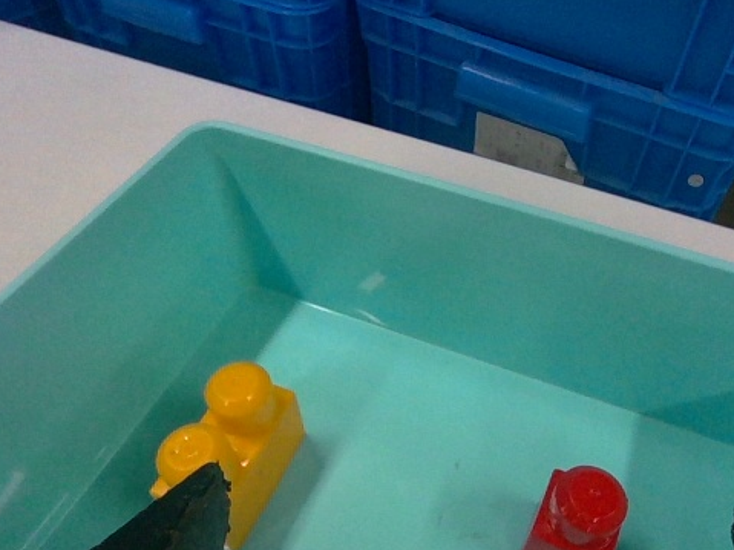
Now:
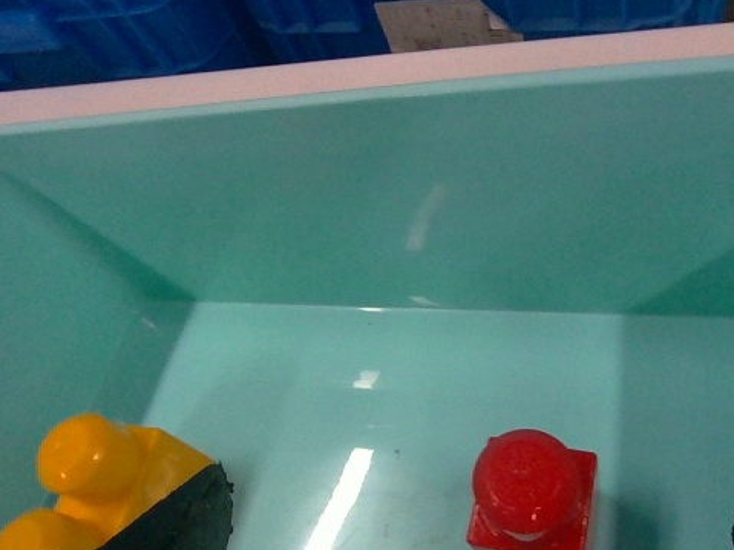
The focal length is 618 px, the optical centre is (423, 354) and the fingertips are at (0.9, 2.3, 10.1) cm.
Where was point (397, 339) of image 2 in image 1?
[464, 380]
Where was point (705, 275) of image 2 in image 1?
[704, 403]
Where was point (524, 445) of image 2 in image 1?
[597, 475]
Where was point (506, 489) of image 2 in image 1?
[582, 500]
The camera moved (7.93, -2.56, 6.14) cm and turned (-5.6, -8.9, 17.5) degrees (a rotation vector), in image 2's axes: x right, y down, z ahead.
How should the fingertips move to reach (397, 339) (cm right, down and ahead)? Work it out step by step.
Match in image 1: (464, 380)
Lens distortion: small
Corrected for the turn = (464, 380) rotated by (5.6, 8.9, -17.5) degrees = (558, 292)
Parallax in x = 558 − 397 = 161 px
Pixels from centre = 558 − 423 = 135 px
Depth = (focal length × move right − pixels from centre × move ahead) / parallax = (618 × 7.93 − 135 × 6.14) / 161 = (4900.74 − 828.9) / 161 = 4071.84 / 161 = 25.3 cm
Right of the camera = (x − centre x) × depth / focal length = (397 − 423) × 25.3 / 618 = -1.1 cm
Down from the camera = (y − centre y) × depth / focal length = (339 − 354) × 25.3 / 618 = -0.6 cm
Offset = (right, down, depth) − fingertips = (-1.1, -0.6, 25.3) − (0.9, 2.3, 10.1) = (-2.0, -2.9, 15.2) cm
Would closing now pinch that exact spot? no
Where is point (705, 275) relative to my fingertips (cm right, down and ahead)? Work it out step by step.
Match in image 1: (704, 403)
Lens distortion: small
Corrected for the turn = (704, 403) rotated by (5.6, 8.9, -17.5) degrees = (822, 235)
Parallax in x = 822 − 705 = 117 px
Pixels from centre = 822 − 423 = 399 px
Depth = (focal length × move right − pixels from centre × move ahead) / parallax = (618 × 7.93 − 399 × 6.14) / 117 = (4900.74 − 2449.86) / 117 = 2450.88 / 117 = 20.9 cm
Right of the camera = (x − centre x) × depth / focal length = (705 − 423) × 20.9 / 618 = 9.5 cm
Down from the camera = (y − centre y) × depth / focal length = (275 − 354) × 20.9 / 618 = -2.7 cm
Offset = (right, down, depth) − fingertips = (9.5, -2.7, 20.9) − (0.9, 2.3, 10.1) = (8.6, -5.0, 10.8) cm
Would closing now pinch that exact spot? no
